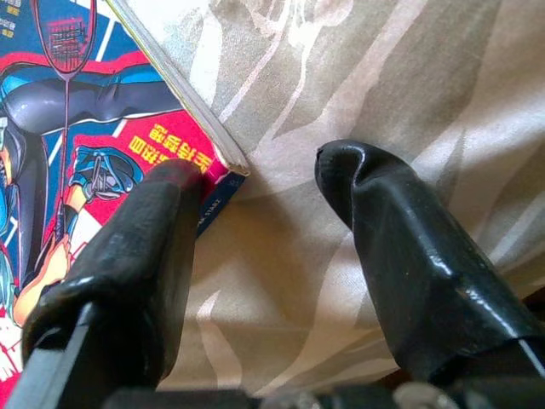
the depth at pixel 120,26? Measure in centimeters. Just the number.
11.1
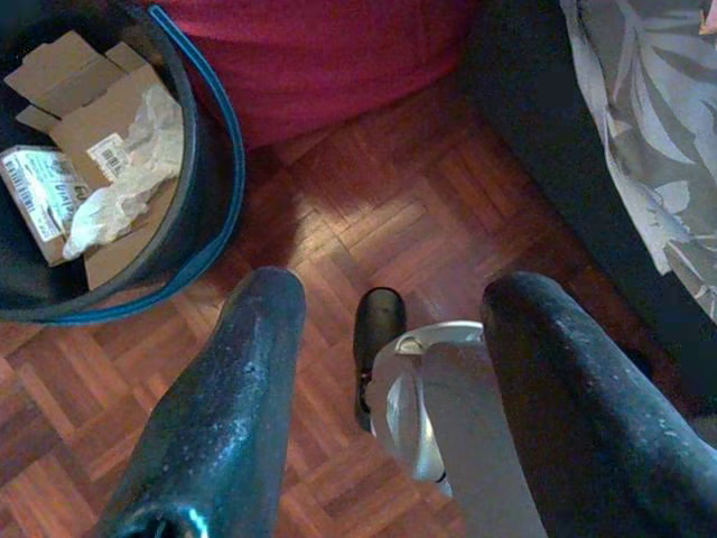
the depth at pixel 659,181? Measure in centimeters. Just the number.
38.5
